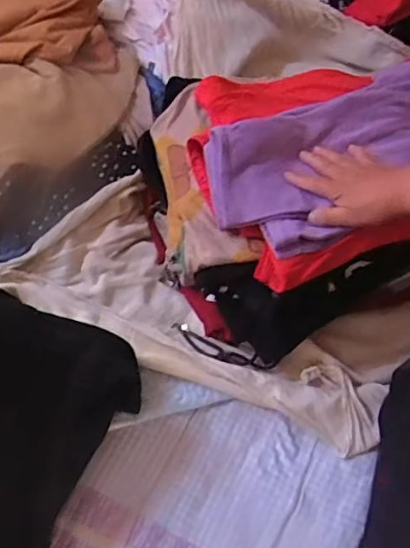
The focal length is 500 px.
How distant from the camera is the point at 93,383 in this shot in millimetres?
705

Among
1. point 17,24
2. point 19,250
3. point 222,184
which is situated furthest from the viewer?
point 17,24

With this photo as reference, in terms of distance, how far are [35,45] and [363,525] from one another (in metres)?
0.948

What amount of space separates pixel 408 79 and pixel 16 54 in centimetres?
65.6

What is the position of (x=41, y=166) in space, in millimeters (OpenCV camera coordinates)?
(-265, -170, 798)

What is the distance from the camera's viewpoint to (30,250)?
31.00 inches

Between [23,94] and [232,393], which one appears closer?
[232,393]

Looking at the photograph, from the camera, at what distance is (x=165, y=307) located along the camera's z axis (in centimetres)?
81.4

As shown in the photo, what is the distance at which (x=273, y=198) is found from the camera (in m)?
0.665

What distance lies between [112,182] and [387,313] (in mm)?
506

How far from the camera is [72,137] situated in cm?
84.5

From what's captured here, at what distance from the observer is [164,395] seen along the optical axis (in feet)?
2.477

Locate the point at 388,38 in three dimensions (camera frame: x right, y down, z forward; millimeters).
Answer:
(358, -461, 1047)

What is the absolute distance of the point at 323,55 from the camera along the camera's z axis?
109.0cm

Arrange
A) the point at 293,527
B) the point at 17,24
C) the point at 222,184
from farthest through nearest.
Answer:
the point at 17,24 → the point at 293,527 → the point at 222,184

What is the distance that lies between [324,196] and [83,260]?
0.390 meters

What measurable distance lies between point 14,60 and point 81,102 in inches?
5.99

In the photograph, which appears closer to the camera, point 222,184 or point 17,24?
point 222,184

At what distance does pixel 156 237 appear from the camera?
841 millimetres

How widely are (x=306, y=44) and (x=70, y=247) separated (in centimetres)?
65.4

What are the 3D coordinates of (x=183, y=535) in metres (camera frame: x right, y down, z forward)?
(-0.032, 0.374, 0.692)

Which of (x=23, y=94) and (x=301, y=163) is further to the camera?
(x=23, y=94)

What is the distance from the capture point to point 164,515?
27.60 inches
